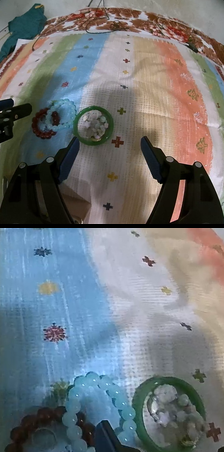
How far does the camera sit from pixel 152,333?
10 inches

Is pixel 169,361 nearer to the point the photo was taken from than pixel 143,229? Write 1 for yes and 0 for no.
1

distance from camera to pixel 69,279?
10 inches

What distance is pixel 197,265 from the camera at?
14 inches

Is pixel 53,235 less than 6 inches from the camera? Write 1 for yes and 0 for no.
0

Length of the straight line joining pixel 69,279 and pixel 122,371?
5 inches

